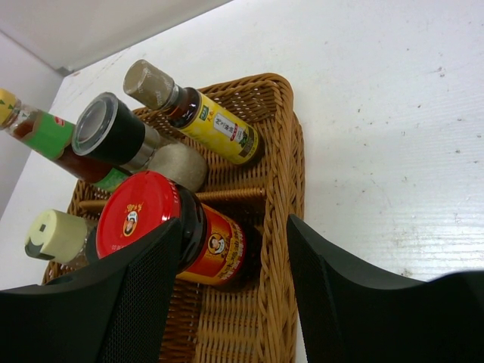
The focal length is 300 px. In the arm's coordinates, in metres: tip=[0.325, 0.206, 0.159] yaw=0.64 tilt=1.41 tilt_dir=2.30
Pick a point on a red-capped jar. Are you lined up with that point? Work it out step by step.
Red-capped jar: at (221, 247)
Where the gripper would land if lowered vertically: (318, 275)
Error right in the image ≈ -0.043 m
Error up in the image ≈ 0.009 m
Image right, in the arm's axes = (cos(yaw), sin(yaw)) = (cos(0.64), sin(0.64)) = (0.802, 0.597)
Image up, in the arm's axes = (-sin(yaw), cos(yaw)) = (-0.597, 0.802)
Move = error right · image right + error up · image up = -0.043 · (0.802, 0.597) + 0.009 · (-0.597, 0.802) = (-0.040, -0.018) m
New position = tip + move = (0.325, 0.206) + (-0.040, -0.018) = (0.285, 0.188) m
Length of the move = √((-0.040)² + (-0.018)²) = 0.044 m
Lined up (within 0.02 m)? 0.044 ≥ 0.02, so no
